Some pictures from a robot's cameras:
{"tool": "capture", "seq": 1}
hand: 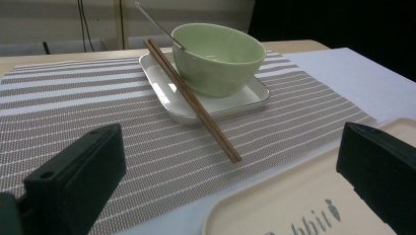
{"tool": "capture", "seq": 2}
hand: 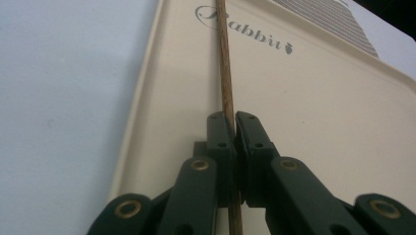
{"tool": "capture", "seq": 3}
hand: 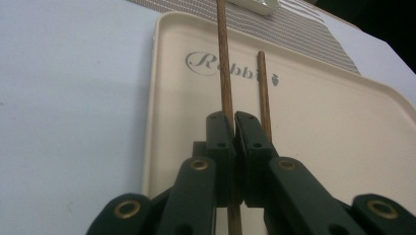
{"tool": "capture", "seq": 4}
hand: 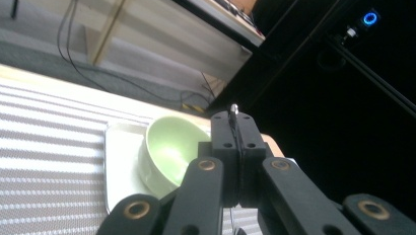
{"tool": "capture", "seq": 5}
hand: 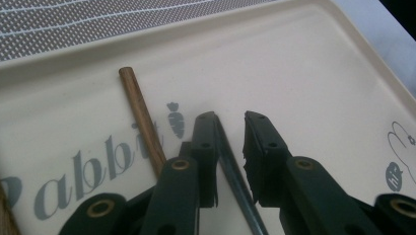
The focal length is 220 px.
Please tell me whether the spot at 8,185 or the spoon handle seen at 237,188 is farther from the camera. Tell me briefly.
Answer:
The spoon handle seen at 237,188, by depth.
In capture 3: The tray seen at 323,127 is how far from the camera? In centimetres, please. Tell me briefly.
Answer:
Depth: 21.3 centimetres.
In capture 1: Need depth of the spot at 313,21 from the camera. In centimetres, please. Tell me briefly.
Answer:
Around 134.4 centimetres.
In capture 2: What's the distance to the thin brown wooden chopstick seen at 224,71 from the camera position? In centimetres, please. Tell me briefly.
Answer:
Estimated at 14.4 centimetres.
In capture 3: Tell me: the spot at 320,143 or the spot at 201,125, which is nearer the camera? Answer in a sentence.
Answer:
The spot at 201,125 is closer.
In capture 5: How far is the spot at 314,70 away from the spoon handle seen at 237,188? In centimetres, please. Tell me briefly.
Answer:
Roughly 14.0 centimetres.
